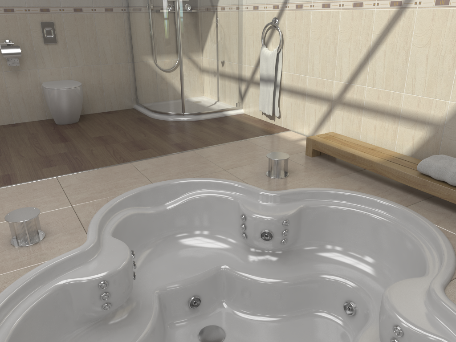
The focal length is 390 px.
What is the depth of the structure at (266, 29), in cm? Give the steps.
Edges: (277, 19), (277, 52)
Real size ≈ 29.9 cm
Apparent size = 52 − 19 = 33 px
Distance = focal length × real size ÷ apparent size = 390 × 29.9 ÷ 33 = 353.4 cm
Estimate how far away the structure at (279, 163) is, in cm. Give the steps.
Edges: (278, 151), (278, 178)
Real size ≈ 17.6 cm
Apparent size = 178 − 151 = 27 px
Distance = focal length × real size ÷ apparent size = 390 × 17.6 ÷ 27 = 254.2 cm
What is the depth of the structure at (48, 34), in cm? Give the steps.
Edges: (46, 21), (50, 43)
Real size ≈ 21.1 cm
Apparent size = √((50 − 46)² + (43 − 21)²) = 22 px
Distance = focal length × real size ÷ apparent size = 390 × 21.1 ÷ 22 = 374.0 cm
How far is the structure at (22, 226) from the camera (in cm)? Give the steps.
Edges: (20, 208), (29, 245)
Real size ≈ 18.0 cm
Apparent size = √((29 − 20)² + (245 − 208)²) = 38 px
Distance = focal length × real size ÷ apparent size = 390 × 18.0 ÷ 38 = 184.7 cm
